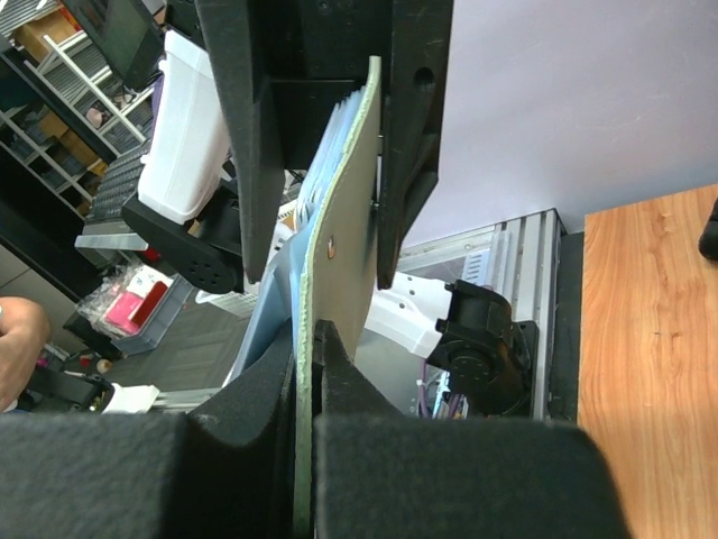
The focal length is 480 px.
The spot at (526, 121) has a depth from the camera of 25 inches.
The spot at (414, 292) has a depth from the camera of 18 inches.
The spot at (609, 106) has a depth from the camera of 23 inches.
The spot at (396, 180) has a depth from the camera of 7 inches.
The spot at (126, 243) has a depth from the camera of 24 inches.
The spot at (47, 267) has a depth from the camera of 141 inches.
